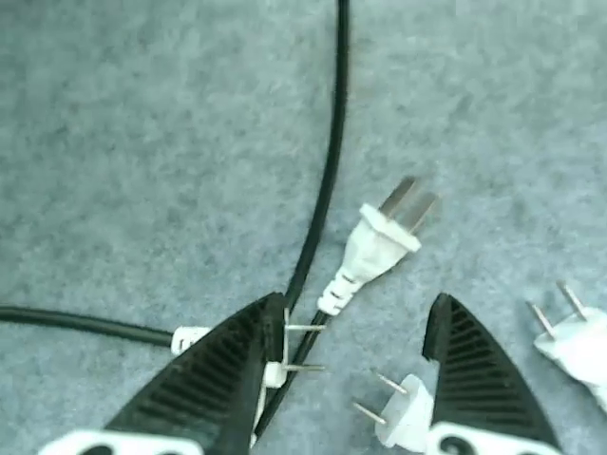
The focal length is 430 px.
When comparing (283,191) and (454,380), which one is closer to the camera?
(454,380)

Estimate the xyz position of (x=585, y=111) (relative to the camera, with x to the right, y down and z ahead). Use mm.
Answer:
(101, -42, 152)

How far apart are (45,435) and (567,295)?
0.198 metres

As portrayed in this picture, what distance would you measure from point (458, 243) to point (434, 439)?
9.4 cm

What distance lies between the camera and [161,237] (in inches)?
6.15

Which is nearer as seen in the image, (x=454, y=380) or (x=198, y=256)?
(x=454, y=380)

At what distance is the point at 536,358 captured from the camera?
156mm

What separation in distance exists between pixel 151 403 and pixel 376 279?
9.1 cm

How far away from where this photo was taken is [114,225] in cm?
15.6

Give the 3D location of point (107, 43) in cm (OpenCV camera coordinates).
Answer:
(-6.9, -6.5, 15.4)

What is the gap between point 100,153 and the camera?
155 mm

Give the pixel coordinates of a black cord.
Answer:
[328, 161]

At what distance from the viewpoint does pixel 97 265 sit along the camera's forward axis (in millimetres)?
157

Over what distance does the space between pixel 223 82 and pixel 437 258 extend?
3.92 inches

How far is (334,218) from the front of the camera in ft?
0.508

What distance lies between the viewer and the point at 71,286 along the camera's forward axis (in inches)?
6.20

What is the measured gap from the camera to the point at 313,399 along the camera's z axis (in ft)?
0.517
